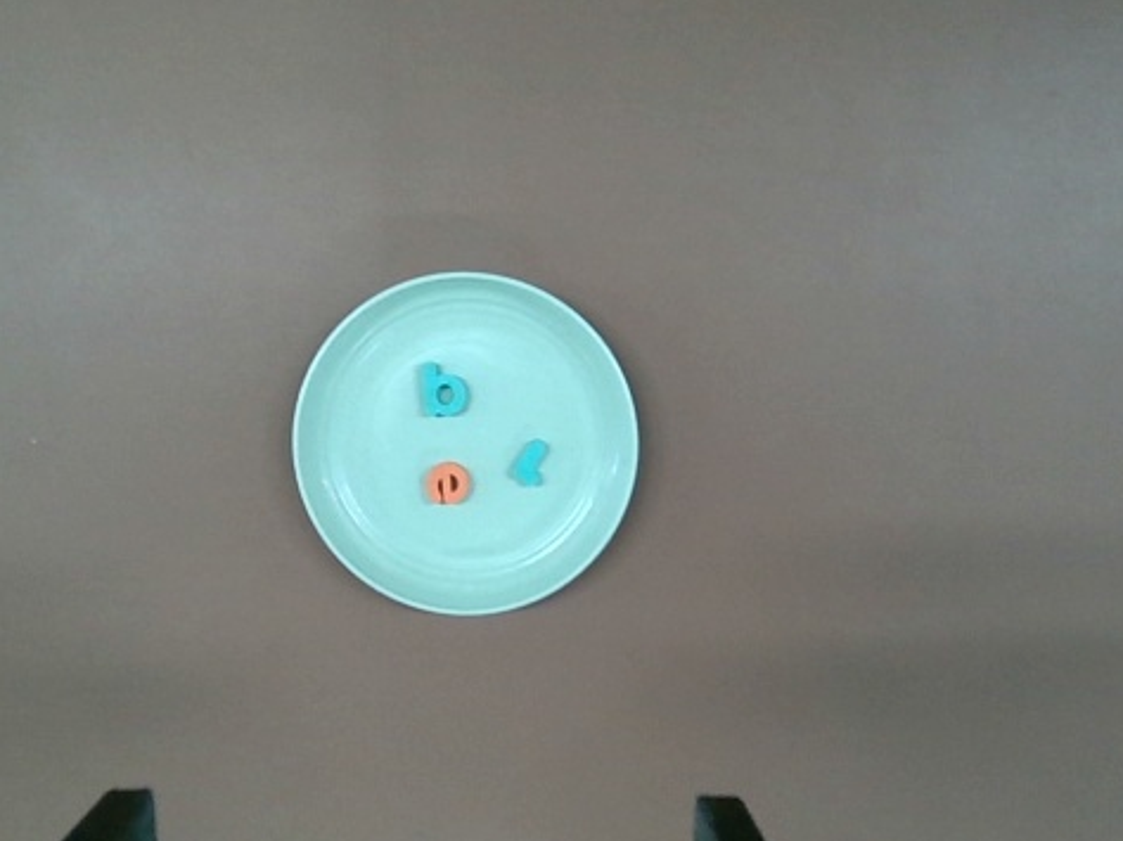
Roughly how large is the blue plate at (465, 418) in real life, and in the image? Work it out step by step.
Real size ≈ 19.7 cm
Edge pixels: (294, 444), (636, 444)
Size in the image = 636 - 294 = 342 px
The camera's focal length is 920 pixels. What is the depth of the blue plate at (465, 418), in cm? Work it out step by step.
Distance from the camera = focal length · real size / size in the image = 920 · 19.7 / 342 = 53.0 cm
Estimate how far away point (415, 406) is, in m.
0.545
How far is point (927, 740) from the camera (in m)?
0.558
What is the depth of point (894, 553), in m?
0.544
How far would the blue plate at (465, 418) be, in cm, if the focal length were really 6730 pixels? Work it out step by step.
Distance from the camera = focal length · real size / size in the image = 6730 · 19.7 / 342 = 387.7 cm
